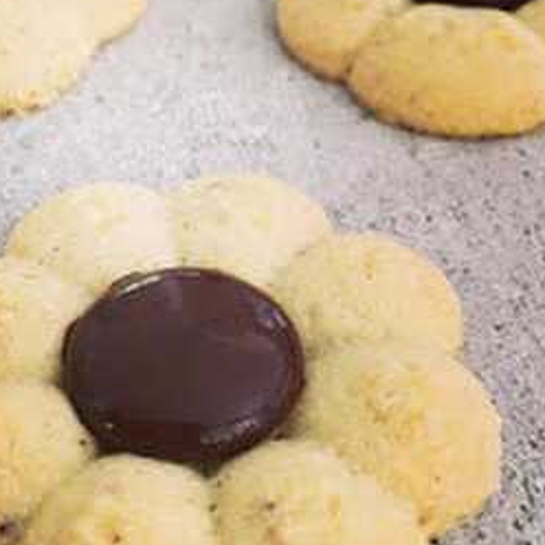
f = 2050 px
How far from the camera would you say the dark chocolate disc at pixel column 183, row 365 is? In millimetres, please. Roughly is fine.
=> 187 millimetres
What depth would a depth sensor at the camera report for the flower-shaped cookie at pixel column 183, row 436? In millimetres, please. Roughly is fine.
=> 184 millimetres
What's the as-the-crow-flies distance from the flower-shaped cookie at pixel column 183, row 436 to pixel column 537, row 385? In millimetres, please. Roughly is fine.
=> 42 millimetres
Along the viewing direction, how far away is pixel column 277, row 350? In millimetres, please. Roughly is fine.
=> 191 millimetres
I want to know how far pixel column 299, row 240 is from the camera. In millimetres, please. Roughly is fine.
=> 211 millimetres
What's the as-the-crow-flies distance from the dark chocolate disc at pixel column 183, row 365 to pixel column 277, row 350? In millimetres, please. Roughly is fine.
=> 10 millimetres
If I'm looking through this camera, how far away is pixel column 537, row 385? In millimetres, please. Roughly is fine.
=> 206 millimetres
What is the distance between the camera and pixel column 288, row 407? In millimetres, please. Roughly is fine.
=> 189 millimetres
